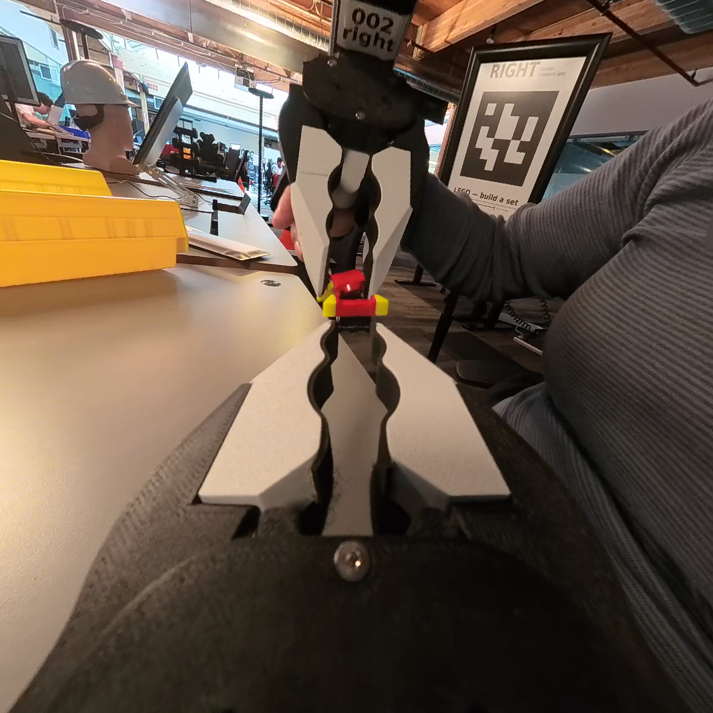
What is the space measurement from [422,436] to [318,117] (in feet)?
0.651

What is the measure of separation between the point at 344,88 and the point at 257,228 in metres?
0.870

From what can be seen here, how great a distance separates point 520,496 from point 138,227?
530mm

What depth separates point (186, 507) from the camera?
61mm

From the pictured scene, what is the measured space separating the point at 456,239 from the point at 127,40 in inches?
295.10

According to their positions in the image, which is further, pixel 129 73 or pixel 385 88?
pixel 129 73

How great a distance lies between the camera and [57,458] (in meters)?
0.177

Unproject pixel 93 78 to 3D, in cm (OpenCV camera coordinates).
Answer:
(-106.4, -112.3, 120.8)

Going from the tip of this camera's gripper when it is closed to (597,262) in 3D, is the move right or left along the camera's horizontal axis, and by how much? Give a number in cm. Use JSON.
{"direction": "right", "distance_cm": 24.2}

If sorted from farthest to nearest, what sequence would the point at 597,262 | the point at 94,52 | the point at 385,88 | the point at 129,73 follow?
the point at 129,73 → the point at 94,52 → the point at 597,262 → the point at 385,88

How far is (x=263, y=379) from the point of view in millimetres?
97

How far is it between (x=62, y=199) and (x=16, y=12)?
23.370 ft

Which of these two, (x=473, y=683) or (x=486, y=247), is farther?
(x=486, y=247)

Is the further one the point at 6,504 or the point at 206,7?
the point at 206,7

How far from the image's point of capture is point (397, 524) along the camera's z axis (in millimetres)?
182

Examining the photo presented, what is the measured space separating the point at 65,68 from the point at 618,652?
6.591ft

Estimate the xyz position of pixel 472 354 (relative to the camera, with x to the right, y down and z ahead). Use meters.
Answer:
(0.816, -0.017, 2.096)

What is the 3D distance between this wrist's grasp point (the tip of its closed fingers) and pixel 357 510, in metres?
0.116

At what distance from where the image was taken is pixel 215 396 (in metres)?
0.251

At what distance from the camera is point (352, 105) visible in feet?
0.602

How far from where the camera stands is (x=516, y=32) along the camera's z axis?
428.3 centimetres

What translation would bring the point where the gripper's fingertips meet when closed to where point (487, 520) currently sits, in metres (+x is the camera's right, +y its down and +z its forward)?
(0.026, 0.048, -0.092)

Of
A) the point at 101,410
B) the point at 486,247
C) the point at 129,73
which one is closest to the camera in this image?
the point at 101,410

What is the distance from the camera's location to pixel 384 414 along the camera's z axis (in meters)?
0.275

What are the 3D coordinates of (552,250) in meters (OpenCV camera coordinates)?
(0.212, -0.114, 0.324)

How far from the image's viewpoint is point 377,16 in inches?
6.57

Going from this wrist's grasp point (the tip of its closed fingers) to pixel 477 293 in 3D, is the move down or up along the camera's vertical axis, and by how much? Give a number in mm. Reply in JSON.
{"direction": "up", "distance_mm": 68}
